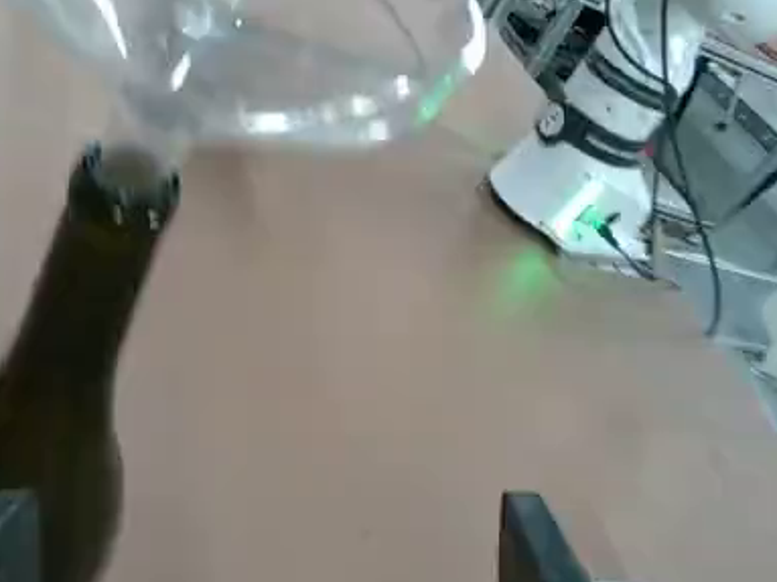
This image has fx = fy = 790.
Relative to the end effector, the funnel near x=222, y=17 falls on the left.
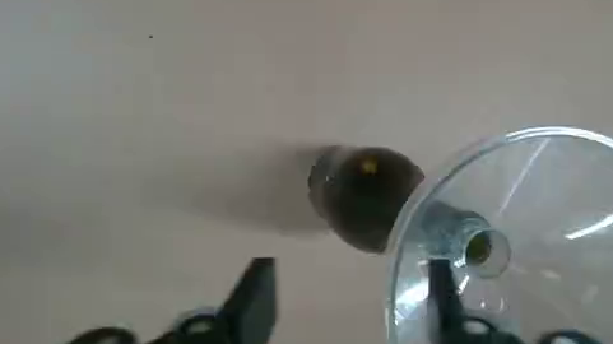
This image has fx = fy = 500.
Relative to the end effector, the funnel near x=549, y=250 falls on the right.
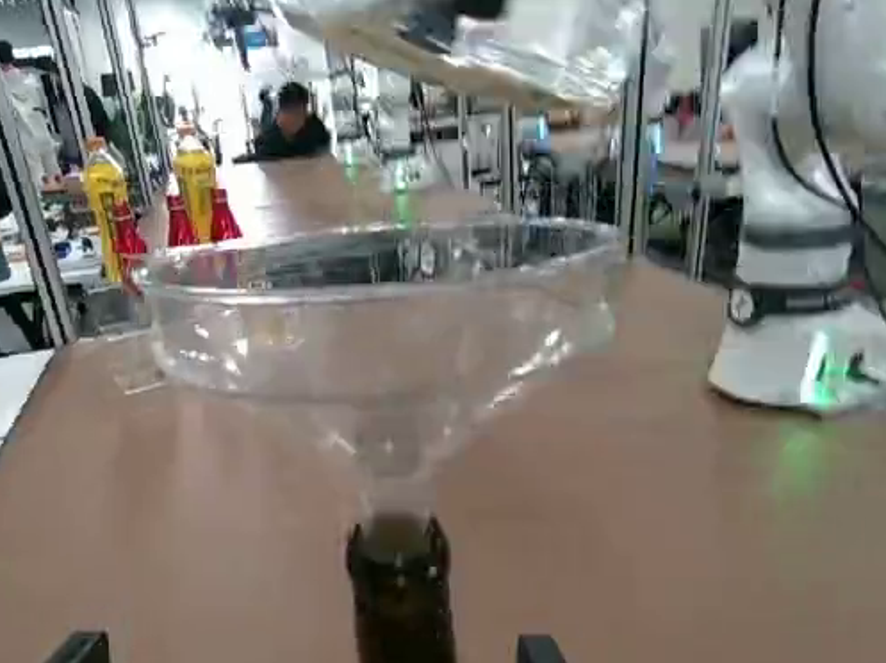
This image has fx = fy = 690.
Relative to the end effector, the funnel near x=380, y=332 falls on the right.
